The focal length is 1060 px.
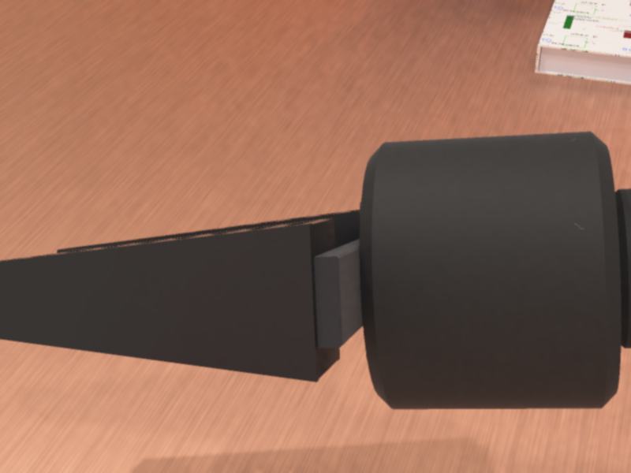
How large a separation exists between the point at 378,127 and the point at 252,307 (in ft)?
1.213

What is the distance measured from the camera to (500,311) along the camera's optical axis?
25.8cm

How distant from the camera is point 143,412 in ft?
1.328

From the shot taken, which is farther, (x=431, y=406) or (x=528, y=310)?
(x=431, y=406)

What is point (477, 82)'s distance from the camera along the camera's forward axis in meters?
0.653

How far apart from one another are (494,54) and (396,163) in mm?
434

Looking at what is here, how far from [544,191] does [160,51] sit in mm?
472

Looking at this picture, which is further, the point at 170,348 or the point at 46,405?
the point at 46,405

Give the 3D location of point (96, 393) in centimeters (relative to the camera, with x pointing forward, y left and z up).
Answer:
(41.4, 8.5, -6.1)

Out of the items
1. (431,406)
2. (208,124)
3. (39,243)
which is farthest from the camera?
(208,124)

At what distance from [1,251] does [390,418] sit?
0.208 metres

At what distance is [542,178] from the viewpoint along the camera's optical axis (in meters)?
0.263

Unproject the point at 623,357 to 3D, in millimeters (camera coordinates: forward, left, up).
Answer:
(432, -125, -49)

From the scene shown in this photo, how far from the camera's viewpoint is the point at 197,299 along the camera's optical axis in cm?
25.1

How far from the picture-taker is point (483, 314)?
259mm

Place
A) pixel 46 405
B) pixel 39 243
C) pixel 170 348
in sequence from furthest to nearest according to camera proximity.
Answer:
pixel 39 243, pixel 46 405, pixel 170 348

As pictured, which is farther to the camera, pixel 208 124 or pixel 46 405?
pixel 208 124

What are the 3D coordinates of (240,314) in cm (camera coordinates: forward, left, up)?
(24.6, 1.7, -1.8)

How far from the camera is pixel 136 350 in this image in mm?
260

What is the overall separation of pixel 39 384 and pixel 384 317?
0.666 feet

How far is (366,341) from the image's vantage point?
27.0 cm

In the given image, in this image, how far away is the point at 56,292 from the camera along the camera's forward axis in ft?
0.883

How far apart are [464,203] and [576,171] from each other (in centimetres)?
2.9
